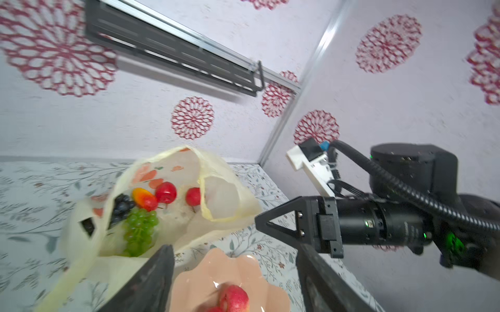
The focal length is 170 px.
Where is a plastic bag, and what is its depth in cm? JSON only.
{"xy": [181, 223], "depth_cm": 46.9}
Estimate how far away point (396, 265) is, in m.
0.542
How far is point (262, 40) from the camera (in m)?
0.611
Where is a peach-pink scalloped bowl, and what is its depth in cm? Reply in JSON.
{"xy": [219, 271], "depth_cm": 39.0}
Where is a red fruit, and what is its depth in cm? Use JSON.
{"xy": [165, 193], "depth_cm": 46.9}
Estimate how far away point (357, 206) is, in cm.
20.7
